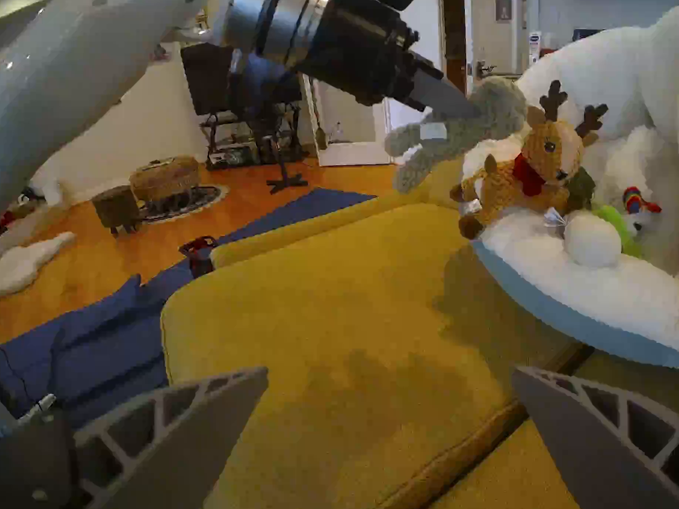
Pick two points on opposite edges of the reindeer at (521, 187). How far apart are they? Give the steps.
Actual size: about 21.5 cm
Opposite edges: (473, 239), (600, 104)
Apparent size = sqrt((600 - 473)^2 + (239 - 104)^2) = 185 px
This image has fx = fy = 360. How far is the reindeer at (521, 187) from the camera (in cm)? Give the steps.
Depth = focal length * actual size / apparent size = 360 * 21.5 / 185 = 41.8 cm
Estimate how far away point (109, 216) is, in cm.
271.7
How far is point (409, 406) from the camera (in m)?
0.384
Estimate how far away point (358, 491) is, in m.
0.324
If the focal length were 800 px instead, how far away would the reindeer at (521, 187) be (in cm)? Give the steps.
Depth = focal length * actual size / apparent size = 800 * 21.5 / 185 = 93.0 cm
